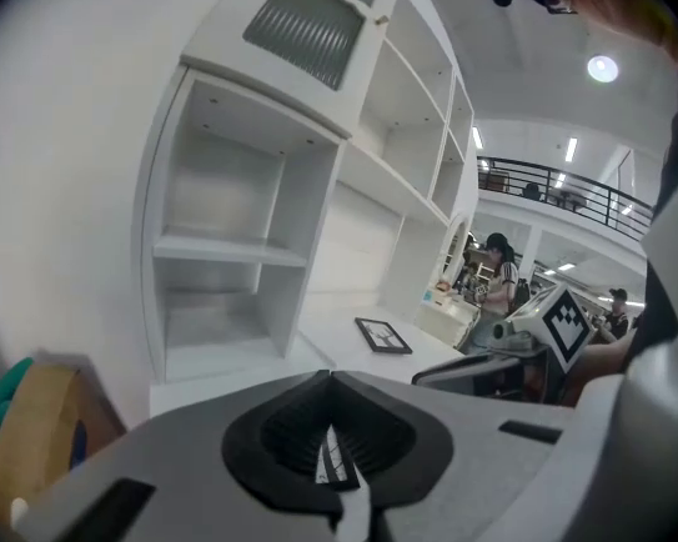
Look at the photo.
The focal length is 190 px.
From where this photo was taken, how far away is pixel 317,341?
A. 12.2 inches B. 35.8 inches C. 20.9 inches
C.
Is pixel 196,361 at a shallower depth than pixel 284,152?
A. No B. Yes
B.
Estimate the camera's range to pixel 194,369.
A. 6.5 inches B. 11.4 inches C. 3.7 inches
B.
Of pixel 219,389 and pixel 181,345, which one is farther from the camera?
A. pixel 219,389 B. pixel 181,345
B.
